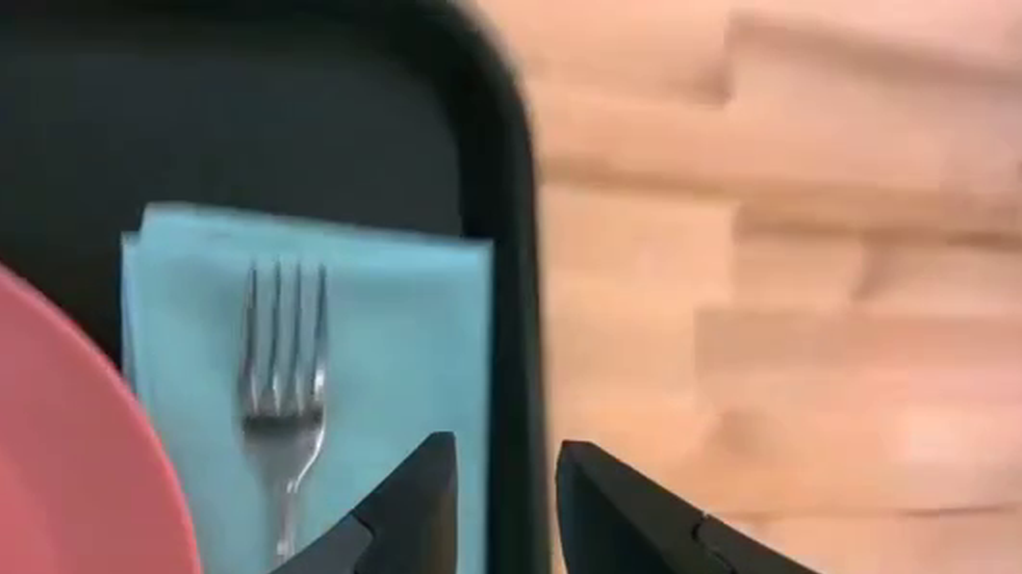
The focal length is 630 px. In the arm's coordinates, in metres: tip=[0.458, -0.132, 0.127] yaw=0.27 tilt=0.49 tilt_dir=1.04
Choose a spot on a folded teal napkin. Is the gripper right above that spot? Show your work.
Folded teal napkin: pixel (389, 347)
Going straight down, the gripper lands at: (368, 408)
Error right in the image ≈ 0.008 m
Error up in the image ≈ 0.020 m
Image right, in the arm's axes = (cos(yaw), sin(yaw)) = (cos(0.27), sin(0.27)) = (0.964, 0.267)
Image up, in the arm's axes = (-sin(yaw), cos(yaw)) = (-0.267, 0.964)
Move = error right × image right + error up × image up = 0.008 × (0.964, 0.267) + 0.020 × (-0.267, 0.964) = (0.002, 0.021) m
Goal = tip + move = (0.458, -0.132) + (0.002, 0.021) = (0.460, -0.111) m
Distance to move = √(0.002² + 0.021²) = 0.021 m
Lined up (within 0.02 m)? 0.021 ≥ 0.02, so no
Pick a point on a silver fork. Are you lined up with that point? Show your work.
Silver fork: pixel (278, 386)
Going straight down, the gripper lands at: (368, 408)
Error right in the image ≈ -0.029 m
Error up in the image ≈ 0.008 m
Image right, in the arm's axes = (cos(yaw), sin(yaw)) = (cos(0.27), sin(0.27)) = (0.964, 0.267)
Image up, in the arm's axes = (-sin(yaw), cos(yaw)) = (-0.267, 0.964)
Move = error right × image right + error up × image up = -0.029 × (0.964, 0.267) + 0.008 × (-0.267, 0.964) = (-0.030, 0.000) m
Goal = tip + move = (0.458, -0.132) + (-0.030, 0.000) = (0.428, -0.132) m
Distance to move = √((-0.030)² + 0.000²) = 0.030 m
Lined up (within 0.02 m)? 0.030 ≥ 0.02, so no
